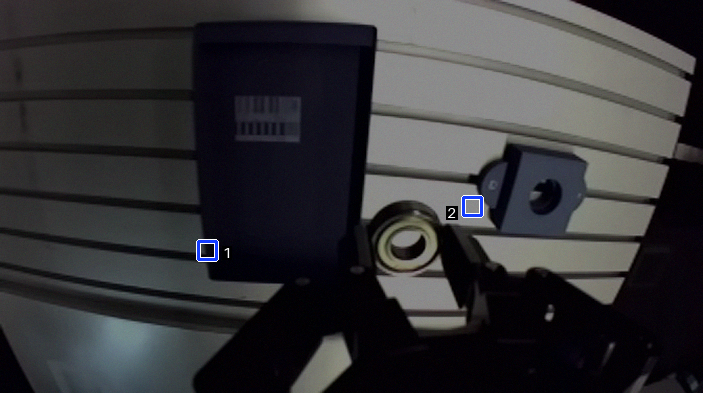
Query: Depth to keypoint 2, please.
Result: about 346 mm
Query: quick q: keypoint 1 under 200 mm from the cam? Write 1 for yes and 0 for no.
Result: 0
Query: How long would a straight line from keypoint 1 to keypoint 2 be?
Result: about 232 mm
